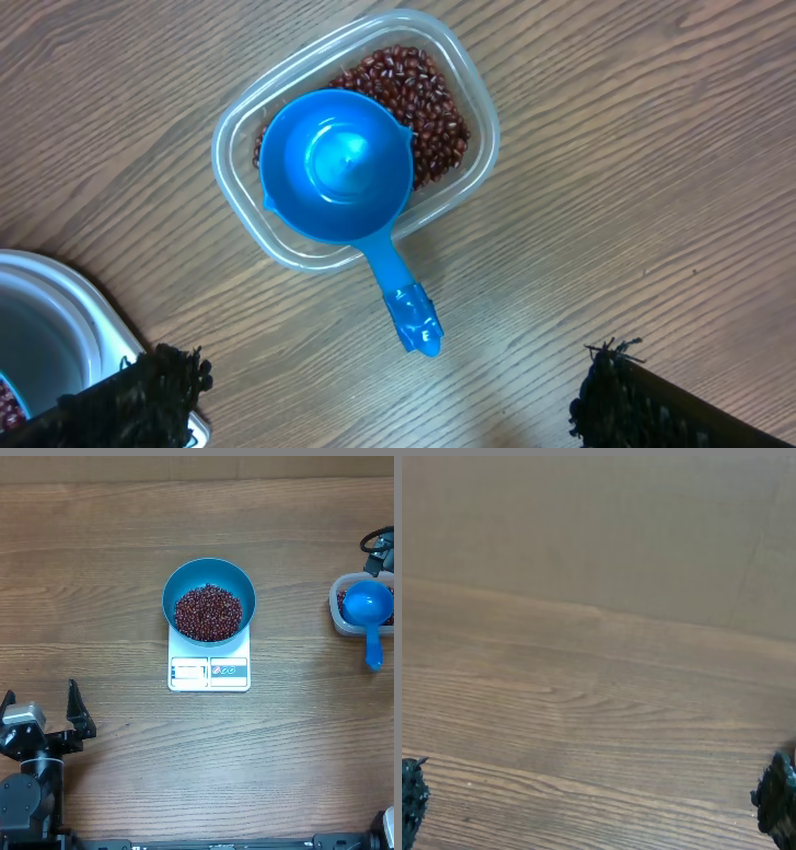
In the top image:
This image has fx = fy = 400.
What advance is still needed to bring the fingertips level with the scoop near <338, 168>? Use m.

Close to 0.188 meters.

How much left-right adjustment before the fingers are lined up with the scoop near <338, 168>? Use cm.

3.8 centimeters to the left or so.

